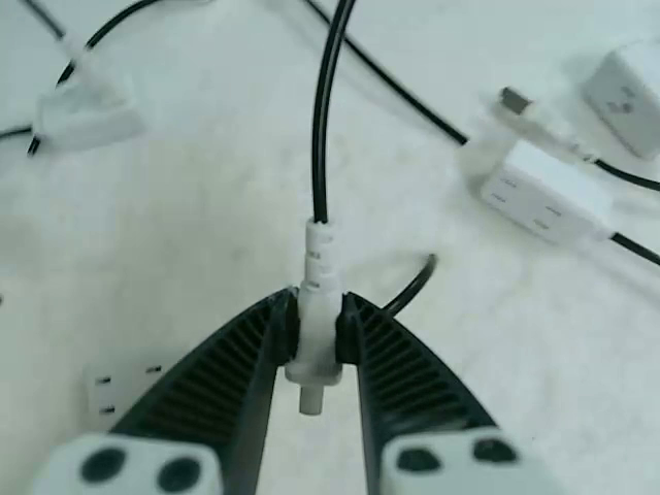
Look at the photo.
> How far from the camera would you say the white two-prong plug at (317, 310) is?
133 millimetres.
> How far from the camera would you say the point at (241, 159) is?
236 millimetres.
> How far from the camera would you say the point at (559, 383) is?
198 millimetres.
> How far from the camera would you say the point at (502, 60) is?
250 millimetres.
> How far from the camera would you say the point at (537, 380) is?
198 millimetres.
